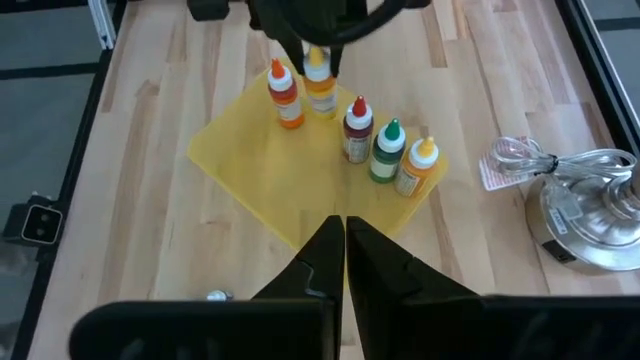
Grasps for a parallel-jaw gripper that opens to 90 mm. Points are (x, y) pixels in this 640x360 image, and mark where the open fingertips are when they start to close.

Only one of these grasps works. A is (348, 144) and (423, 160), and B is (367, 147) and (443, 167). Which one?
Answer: B

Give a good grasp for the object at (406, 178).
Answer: [[363, 142], [447, 164]]

